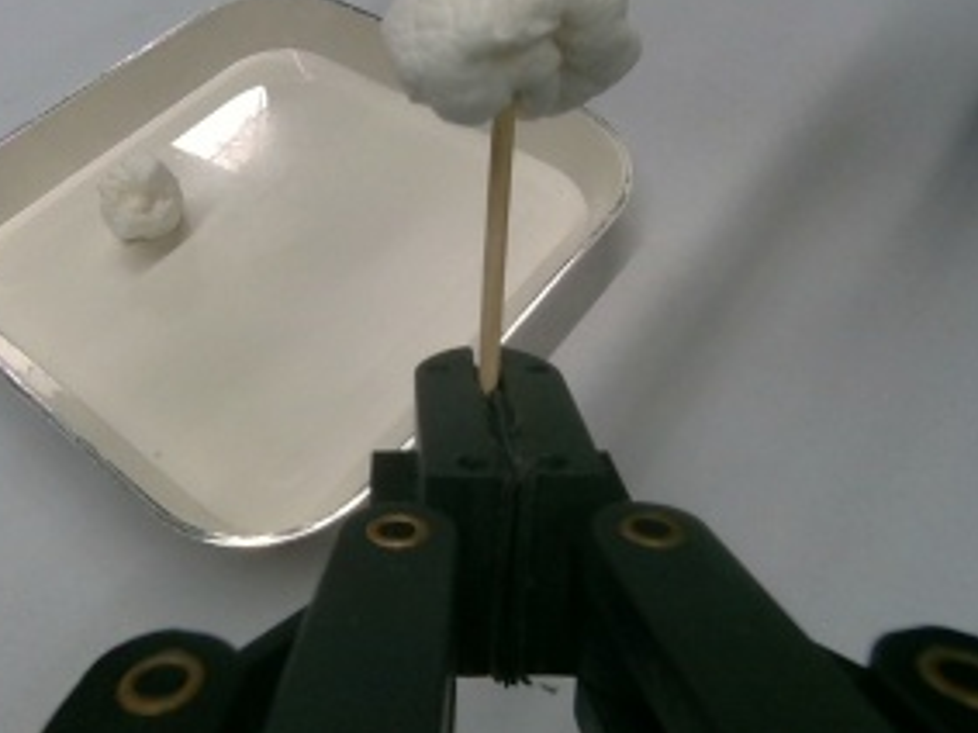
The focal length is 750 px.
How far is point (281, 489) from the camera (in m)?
0.166
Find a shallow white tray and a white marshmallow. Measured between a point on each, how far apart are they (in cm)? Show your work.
Shallow white tray: pixel (212, 347), depth ~ 18.8 cm
White marshmallow: pixel (143, 202), depth ~ 19.4 cm
Gap in the image plane ~ 4.2 cm
Depth gap = 19.4 - 18.8 = 0.6 cm
Total distance = sqrt(gap in the image plane**2 + depth gap**2) = sqrt(4.2**2 + 0.6**2) = 4.2 cm
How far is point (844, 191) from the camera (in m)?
0.209
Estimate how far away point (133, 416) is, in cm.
17.8
